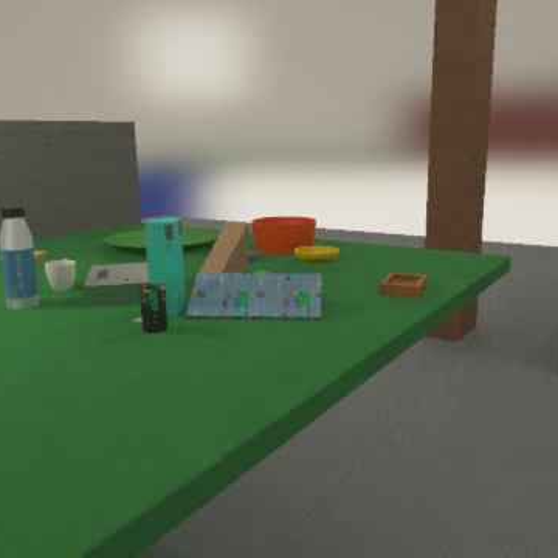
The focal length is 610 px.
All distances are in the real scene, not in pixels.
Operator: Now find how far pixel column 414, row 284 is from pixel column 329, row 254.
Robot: 23.6 centimetres
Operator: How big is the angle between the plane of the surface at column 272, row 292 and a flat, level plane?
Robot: 24 degrees
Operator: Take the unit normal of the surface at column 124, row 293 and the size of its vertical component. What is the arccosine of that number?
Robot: 90 degrees
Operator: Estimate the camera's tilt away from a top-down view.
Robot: 77 degrees
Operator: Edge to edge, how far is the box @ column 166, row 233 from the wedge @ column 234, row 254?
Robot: 11.3 centimetres
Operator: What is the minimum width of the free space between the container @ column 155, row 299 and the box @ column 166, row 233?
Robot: 4.4 centimetres
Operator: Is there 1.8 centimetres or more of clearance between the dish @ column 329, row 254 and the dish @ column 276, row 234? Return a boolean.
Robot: True
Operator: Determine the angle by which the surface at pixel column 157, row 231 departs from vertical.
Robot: 0 degrees
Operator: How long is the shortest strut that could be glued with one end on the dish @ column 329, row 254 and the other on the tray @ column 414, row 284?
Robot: 18.0 centimetres
